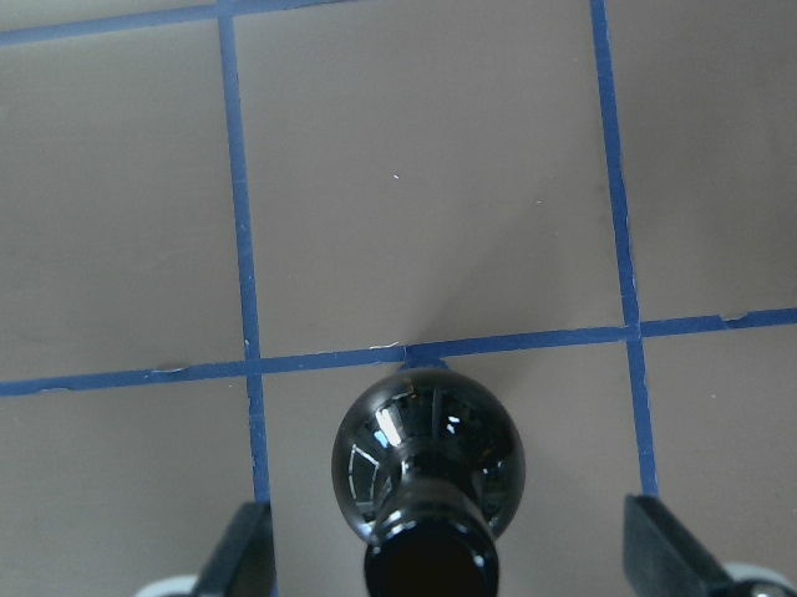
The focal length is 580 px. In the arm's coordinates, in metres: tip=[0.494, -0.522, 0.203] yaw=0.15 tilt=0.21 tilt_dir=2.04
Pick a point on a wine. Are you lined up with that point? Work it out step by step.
Wine: pixel (430, 468)
Where the gripper would land: (445, 510)
Error right in the image ≈ -0.004 m
Error up in the image ≈ 0.009 m
Image right, in the arm's axes = (cos(yaw), sin(yaw)) = (cos(0.15), sin(0.15)) = (0.989, 0.149)
Image up, in the arm's axes = (-sin(yaw), cos(yaw)) = (-0.149, 0.989)
Move = error right · image right + error up · image up = -0.004 · (0.989, 0.149) + 0.009 · (-0.149, 0.989) = (-0.005, 0.008) m
Target = tip + move = (0.494, -0.522) + (-0.005, 0.008) = (0.489, -0.514) m
Length of the move = √((-0.005)² + 0.008²) = 0.009 m
Lined up (within 0.02 m)? 0.009 < 0.02, so yes
